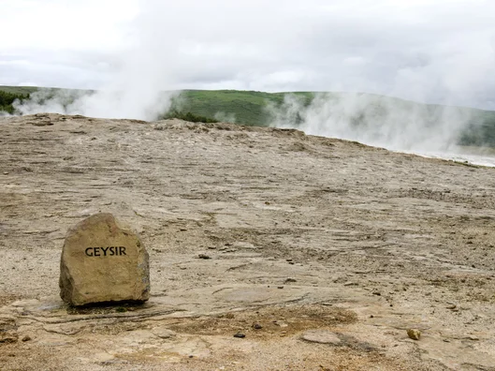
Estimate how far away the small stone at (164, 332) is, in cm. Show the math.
Opposite edges: (151, 329), (174, 335)
True size: about 25.3 cm
Apparent size = sqrt((174 - 151)^2 + (335 - 329)^2) = 24 px
Focal length: about 600 px
Distance from the camera = focal length * true size / apparent size = 600 * 25.3 / 24 = 632.5 cm
